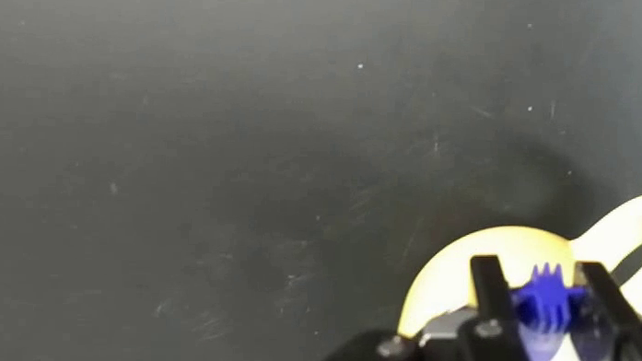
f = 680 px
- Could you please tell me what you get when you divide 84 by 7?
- Dividing 84 by 7 gives 12.
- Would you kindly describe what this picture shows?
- A black gripper is around a blue object with fork-like prongs, near a pale yellow rounded shape and a whitish curved shape, above a dark, scuffed surface.
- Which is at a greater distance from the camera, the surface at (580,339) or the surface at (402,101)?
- The surface at (402,101)
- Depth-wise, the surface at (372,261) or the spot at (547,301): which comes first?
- The spot at (547,301)
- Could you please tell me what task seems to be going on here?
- Gripping a blue pronged object
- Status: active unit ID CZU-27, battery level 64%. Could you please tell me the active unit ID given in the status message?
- The active unit ID is CZU-27.
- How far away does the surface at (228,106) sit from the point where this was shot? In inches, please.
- Approx. 10.6 inches
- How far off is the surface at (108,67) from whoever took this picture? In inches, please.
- Approx. 10.7 inches
